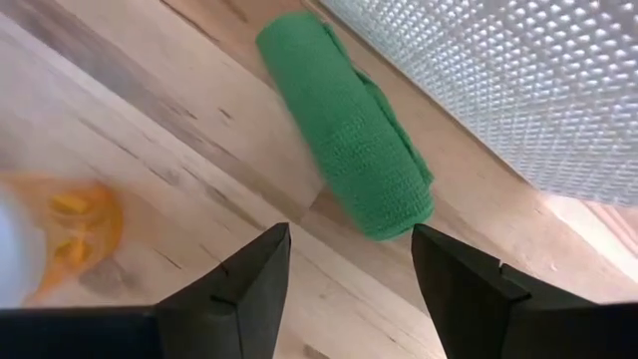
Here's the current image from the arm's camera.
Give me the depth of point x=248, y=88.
150 millimeters

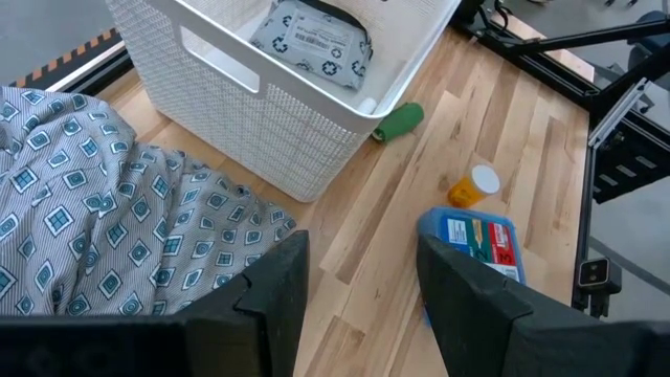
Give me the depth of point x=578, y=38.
664 millimeters

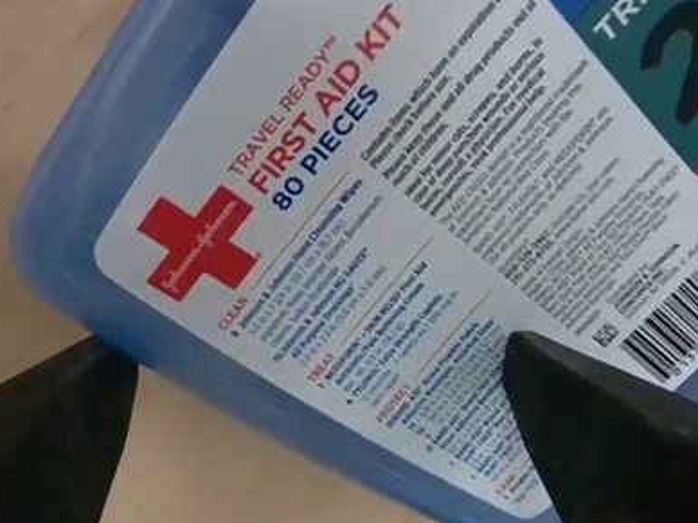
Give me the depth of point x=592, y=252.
107 millimeters

